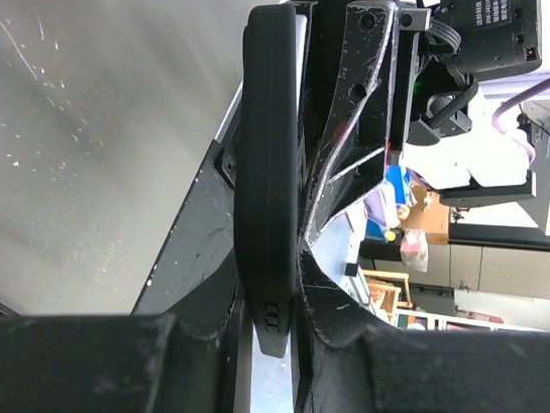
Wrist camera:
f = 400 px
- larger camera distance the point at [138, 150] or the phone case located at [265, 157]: The point at [138, 150].
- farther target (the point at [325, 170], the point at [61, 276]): The point at [61, 276].
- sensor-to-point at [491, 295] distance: 425 cm.
